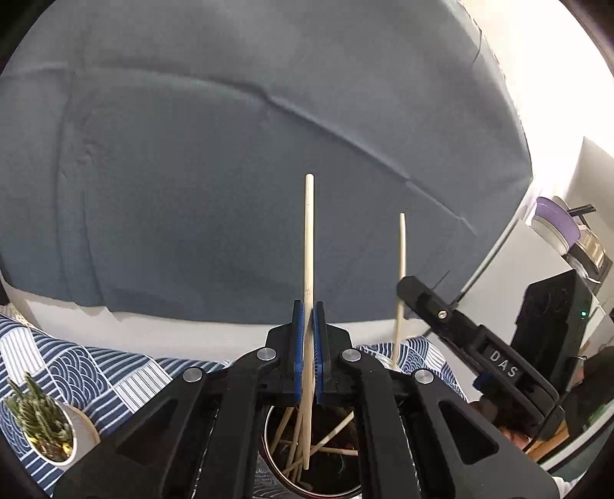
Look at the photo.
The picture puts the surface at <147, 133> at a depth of 15.1 cm.
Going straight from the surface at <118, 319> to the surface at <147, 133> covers 27.4 cm.
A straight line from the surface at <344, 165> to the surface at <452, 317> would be 18.7 cm long.
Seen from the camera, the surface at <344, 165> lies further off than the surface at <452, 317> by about 11.4 cm.
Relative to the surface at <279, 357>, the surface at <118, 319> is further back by 18.4 cm.
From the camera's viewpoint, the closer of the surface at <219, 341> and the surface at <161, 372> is the surface at <161, 372>.
